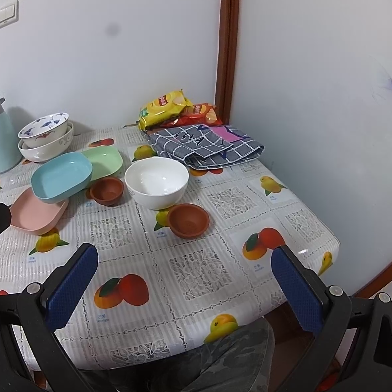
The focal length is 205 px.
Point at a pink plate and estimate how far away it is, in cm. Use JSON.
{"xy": [39, 212], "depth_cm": 35.3}
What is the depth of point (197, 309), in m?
0.25
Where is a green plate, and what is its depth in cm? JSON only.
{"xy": [106, 159], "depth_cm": 50.6}
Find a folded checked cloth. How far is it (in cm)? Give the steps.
Location: (207, 147)
Edge pixels: (152, 147), (264, 147)
Apparent size = 264 − 152 = 112 px
Real size ≈ 30.3 cm
Distance = focal length × real size ÷ apparent size = 205 × 30.3 ÷ 112 = 55.5 cm
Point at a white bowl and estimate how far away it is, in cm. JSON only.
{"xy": [157, 181], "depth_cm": 43.2}
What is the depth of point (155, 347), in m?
0.20
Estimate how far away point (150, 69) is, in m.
0.64
